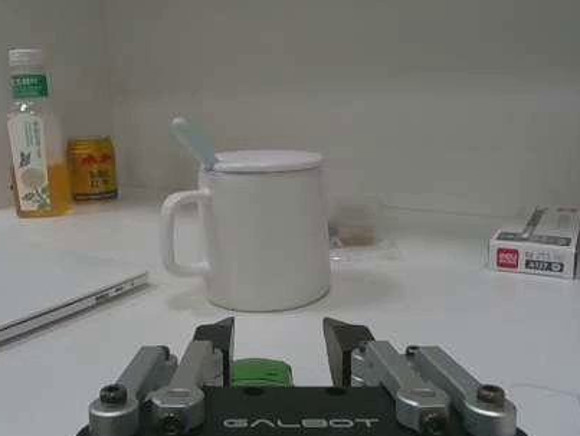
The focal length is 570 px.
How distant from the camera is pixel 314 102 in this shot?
2.249 ft

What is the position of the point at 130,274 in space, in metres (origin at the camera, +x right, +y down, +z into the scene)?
(-0.115, 0.040, 0.399)

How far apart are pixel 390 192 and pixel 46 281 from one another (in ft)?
1.312

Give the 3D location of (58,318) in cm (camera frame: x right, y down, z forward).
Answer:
(-14.9, 6.5, 35.2)

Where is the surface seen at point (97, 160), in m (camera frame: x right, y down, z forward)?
(-0.253, -0.075, 0.722)

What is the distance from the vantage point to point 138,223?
61.9cm

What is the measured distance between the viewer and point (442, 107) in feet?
1.987

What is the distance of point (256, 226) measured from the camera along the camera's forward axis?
1.150 ft

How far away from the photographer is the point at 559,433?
0.230m

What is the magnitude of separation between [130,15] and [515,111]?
0.558 metres

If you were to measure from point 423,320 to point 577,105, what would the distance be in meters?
0.318

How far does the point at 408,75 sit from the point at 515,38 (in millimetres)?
112

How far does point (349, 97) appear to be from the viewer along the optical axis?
0.659 m

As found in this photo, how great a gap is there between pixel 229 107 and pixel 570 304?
1.678 ft

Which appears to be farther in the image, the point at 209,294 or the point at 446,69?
the point at 446,69

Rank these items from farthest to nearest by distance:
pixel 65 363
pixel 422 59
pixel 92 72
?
1. pixel 92 72
2. pixel 422 59
3. pixel 65 363

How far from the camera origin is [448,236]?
526 millimetres

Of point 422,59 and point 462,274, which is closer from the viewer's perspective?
point 462,274

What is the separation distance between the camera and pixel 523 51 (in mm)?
554

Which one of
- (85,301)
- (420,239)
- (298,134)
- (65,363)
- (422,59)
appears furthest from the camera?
(298,134)

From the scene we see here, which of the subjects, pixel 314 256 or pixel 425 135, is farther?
pixel 425 135

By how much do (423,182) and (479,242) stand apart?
0.144m

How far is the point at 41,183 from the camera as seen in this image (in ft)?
2.157
